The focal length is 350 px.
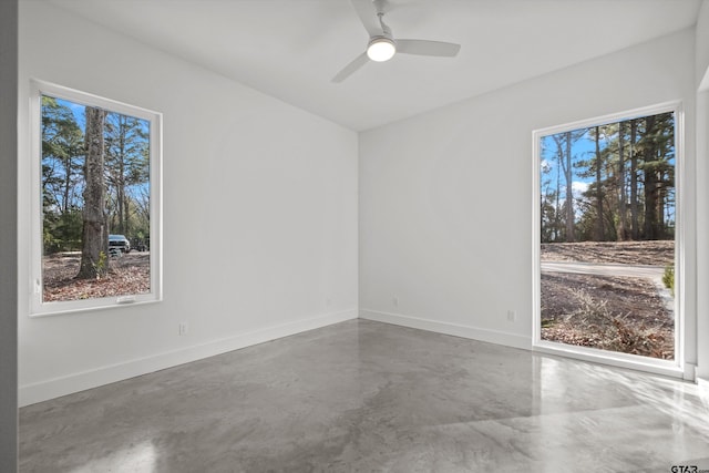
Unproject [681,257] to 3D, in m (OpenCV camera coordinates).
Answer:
(2.90, 0.19, 3.06)

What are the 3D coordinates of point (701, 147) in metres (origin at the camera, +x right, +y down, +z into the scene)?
(2.94, -0.75, 2.93)

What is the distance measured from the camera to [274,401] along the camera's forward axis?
267 centimetres

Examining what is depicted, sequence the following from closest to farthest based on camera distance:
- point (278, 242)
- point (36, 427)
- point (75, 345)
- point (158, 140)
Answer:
point (36, 427), point (75, 345), point (158, 140), point (278, 242)

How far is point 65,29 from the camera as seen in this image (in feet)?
9.10

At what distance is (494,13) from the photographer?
110 inches

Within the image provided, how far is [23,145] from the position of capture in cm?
258

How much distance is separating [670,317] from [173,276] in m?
4.79

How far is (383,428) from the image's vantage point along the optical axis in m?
2.29

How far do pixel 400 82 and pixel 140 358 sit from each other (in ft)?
12.9

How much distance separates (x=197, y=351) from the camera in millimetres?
3633

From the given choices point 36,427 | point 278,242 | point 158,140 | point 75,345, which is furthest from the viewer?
point 278,242

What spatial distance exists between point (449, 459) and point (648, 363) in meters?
2.57

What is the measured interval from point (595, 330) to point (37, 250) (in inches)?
203

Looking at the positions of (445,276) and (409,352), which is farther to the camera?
(445,276)

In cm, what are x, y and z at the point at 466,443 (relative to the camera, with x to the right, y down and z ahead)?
(69, 127, 211)

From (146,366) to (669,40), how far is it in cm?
565

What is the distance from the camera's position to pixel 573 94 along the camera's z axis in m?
3.69

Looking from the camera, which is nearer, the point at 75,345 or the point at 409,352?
the point at 75,345

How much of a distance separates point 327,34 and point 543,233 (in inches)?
123

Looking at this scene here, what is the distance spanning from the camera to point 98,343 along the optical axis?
295cm

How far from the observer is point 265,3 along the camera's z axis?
2.67m
